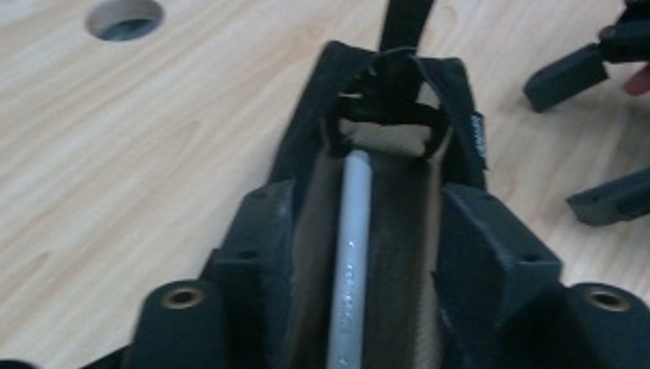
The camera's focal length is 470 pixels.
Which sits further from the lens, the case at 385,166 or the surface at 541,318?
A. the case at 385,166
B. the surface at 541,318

A.

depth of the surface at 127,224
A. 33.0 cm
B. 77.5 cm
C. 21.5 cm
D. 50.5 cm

C.

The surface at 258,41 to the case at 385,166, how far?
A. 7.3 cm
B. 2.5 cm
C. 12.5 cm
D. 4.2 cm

C.

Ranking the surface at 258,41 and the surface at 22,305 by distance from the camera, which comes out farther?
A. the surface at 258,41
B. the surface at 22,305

A.

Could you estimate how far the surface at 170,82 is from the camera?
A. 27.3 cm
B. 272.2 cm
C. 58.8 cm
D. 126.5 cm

A.

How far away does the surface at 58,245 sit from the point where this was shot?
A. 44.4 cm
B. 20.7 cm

B.

